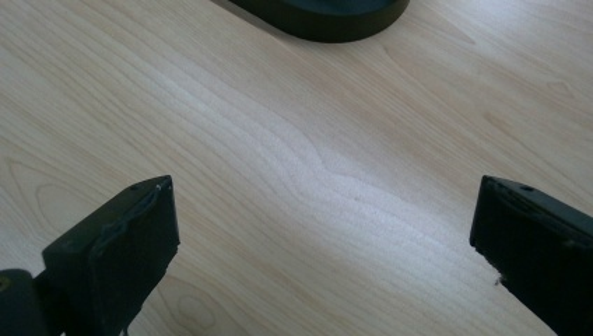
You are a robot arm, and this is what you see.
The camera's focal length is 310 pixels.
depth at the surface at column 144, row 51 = 22.9 cm.
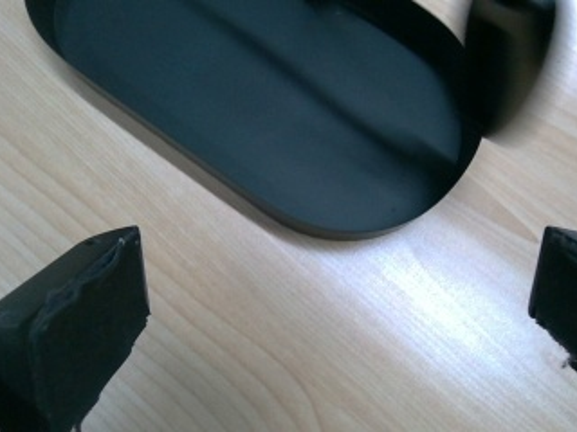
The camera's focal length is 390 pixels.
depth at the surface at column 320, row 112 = 24.8 cm.
